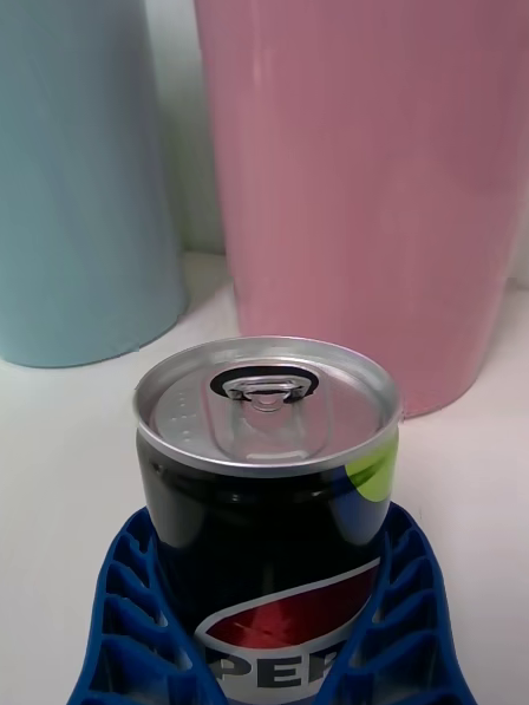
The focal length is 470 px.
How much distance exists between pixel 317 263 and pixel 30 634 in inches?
6.92

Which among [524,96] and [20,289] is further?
[20,289]

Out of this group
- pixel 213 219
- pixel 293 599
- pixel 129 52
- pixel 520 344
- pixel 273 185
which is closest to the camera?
pixel 293 599

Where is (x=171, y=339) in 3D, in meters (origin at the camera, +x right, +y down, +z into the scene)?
(-0.063, -0.009, 0.316)

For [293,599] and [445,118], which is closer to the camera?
[293,599]

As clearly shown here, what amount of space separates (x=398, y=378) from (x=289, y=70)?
139 millimetres

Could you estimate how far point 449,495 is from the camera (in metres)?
0.201

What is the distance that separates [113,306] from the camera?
28.7cm

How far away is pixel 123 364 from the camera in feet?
0.972

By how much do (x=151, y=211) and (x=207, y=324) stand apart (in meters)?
0.085

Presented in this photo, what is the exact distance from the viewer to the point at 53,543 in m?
0.193

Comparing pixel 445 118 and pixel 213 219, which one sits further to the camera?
pixel 213 219

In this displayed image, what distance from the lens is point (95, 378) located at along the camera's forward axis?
28.6cm

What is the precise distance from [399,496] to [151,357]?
175 mm

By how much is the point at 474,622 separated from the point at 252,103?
0.200 meters

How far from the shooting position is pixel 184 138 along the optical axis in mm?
371

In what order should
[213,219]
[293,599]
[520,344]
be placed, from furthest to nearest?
1. [213,219]
2. [520,344]
3. [293,599]

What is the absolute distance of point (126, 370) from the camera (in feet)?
0.955

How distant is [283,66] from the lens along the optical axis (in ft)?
0.507

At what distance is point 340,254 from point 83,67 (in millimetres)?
155

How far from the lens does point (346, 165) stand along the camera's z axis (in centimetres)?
16.7

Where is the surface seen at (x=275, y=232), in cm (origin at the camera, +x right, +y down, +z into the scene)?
(0.5, -5.0, 19.4)

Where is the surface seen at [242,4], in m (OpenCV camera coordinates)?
(-0.007, -0.114, 0.151)
